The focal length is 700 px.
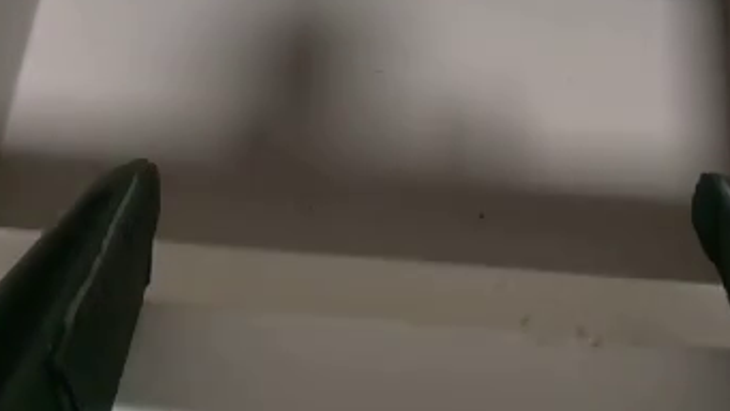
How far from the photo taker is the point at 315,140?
0.289m

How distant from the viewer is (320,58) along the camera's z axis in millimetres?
294

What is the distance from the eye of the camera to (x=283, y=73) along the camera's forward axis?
0.965 ft

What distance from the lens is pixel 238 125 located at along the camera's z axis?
0.292m

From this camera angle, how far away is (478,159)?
28.7 centimetres
